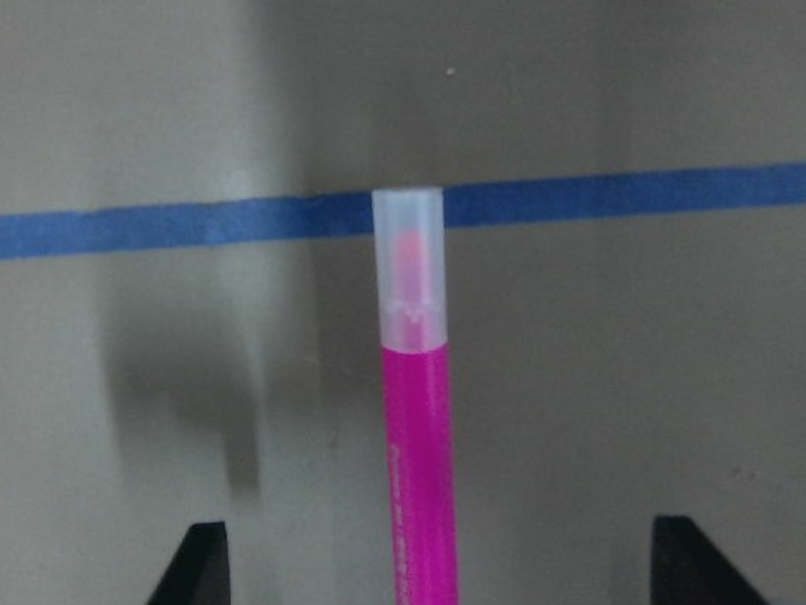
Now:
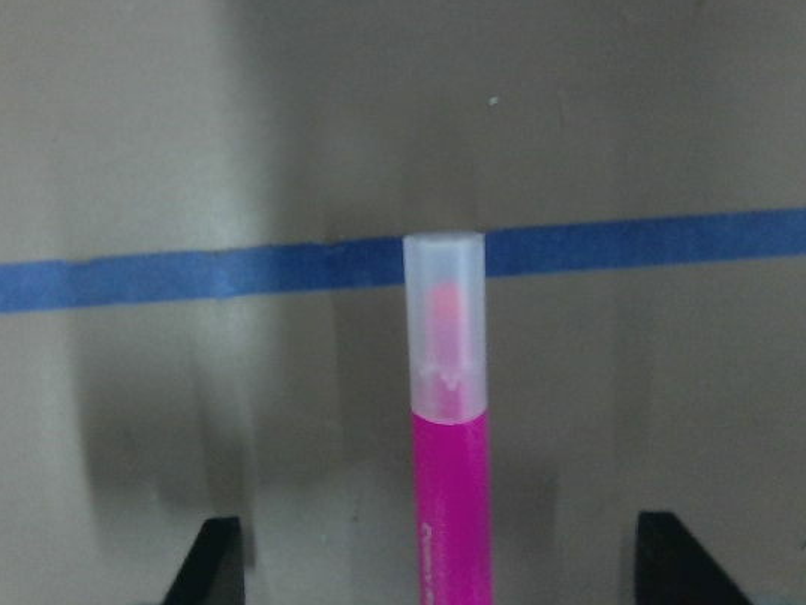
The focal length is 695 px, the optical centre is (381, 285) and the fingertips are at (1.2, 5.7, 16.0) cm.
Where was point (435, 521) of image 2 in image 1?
[402, 442]
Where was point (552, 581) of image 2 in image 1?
[510, 502]
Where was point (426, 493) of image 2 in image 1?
[394, 417]
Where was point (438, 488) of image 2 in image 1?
[404, 412]
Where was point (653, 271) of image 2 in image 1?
[595, 223]
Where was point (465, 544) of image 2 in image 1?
[429, 463]
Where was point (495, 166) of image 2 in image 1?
[452, 129]
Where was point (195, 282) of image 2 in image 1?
[190, 231]
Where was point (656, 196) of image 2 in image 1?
[595, 156]
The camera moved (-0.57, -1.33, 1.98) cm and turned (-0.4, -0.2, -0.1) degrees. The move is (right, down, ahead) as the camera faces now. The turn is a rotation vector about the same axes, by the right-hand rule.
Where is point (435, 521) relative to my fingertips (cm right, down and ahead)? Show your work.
Match in image 1: (402, 442)
Lens distortion: small
Corrected for the turn = (402, 442) rotated by (0.4, 0.2, 0.1) degrees = (404, 437)
Shift in y = 437 - 521 = -84 px
Pixels from centre = 437 - 285 = 152 px
Depth = (focal length * move down - pixels from centre * move ahead) / shift = (695 * (-1.33) - 152 * 1.98) / (-84) = (-924.35 - 300.96) / (-84) = -1225.31 / (-84) = 14.6 cm
Right of the camera = (x - centre x) * depth / focal length = (435 - 381) * 14.6 / 695 = 1.1 cm
Down from the camera = (y - centre y) * depth / focal length = (521 - 285) * 14.6 / 695 = 5.0 cm
Offset = (right, down, depth) - fingertips = (1.1, 5.0, 14.6) - (1.2, 5.7, 16.0) = (-0.1, -0.7, -1.4) cm
Is that point where the fingertips would close? maybe
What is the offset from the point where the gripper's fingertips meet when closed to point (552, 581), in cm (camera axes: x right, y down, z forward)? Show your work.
Match in image 1: (510, 502)
Lens distortion: small
Corrected for the turn = (510, 502) rotated by (0.4, 0.2, 0.1) degrees = (512, 497)
Shift in y = 497 - 581 = -84 px
Pixels from centre = 497 - 285 = 212 px
Depth = (focal length * move down - pixels from centre * move ahead) / shift = (695 * (-1.33) - 212 * 1.98) / (-84) = (-924.35 - 419.76) / (-84) = -1344.11 / (-84) = 16.0 cm
Right of the camera = (x - centre x) * depth / focal length = (552 - 381) * 16.0 / 695 = 3.9 cm
Down from the camera = (y - centre y) * depth / focal length = (581 - 285) * 16.0 / 695 = 6.8 cm
Offset = (right, down, depth) - fingertips = (3.9, 6.8, 16.0) - (1.2, 5.7, 16.0) = (2.7, 1.1, 0.0) cm
Is that point where the fingertips would close? maybe
